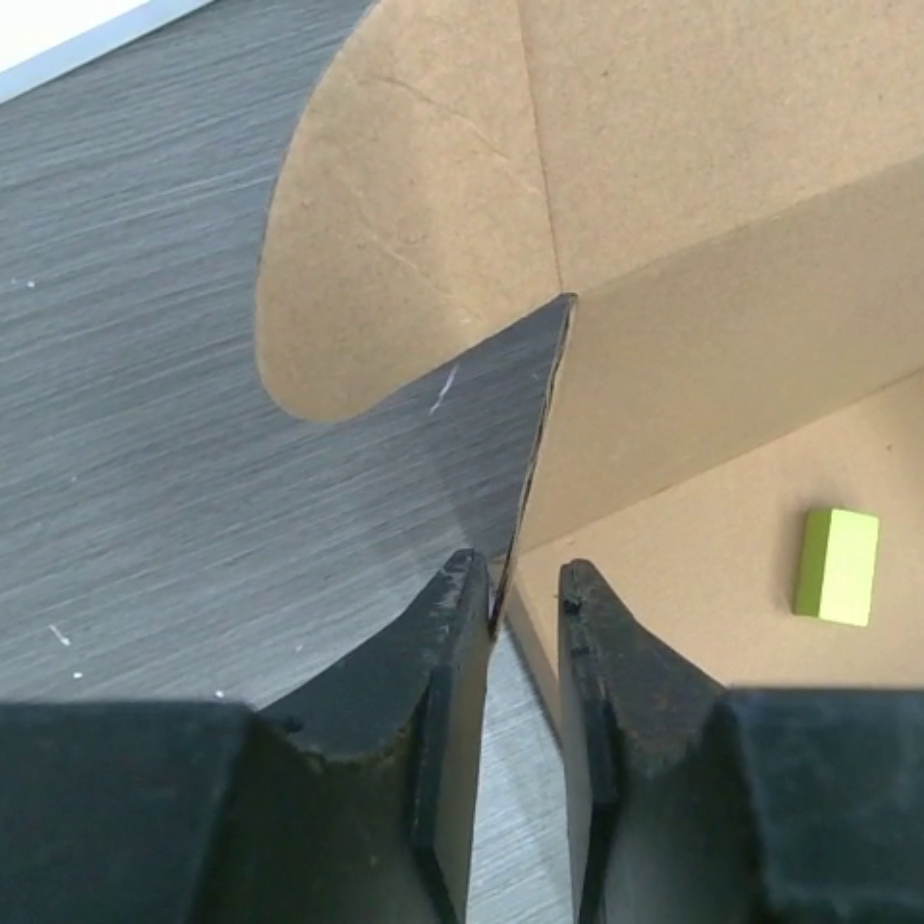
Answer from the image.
the small green block at [842, 530] broader than 3 inches
1. Yes
2. No
Answer: 2
Distance between the small green block at [842, 530] and the paper box at [813, 183] please
1. 17 inches
2. 11 inches
Answer: 2
Which one is deeper in the image, the small green block at [842, 530] or the paper box at [813, 183]?
1. the small green block
2. the paper box
Answer: 1
In the real world, how long is the small green block at [842, 530]?
Answer: 2 inches.
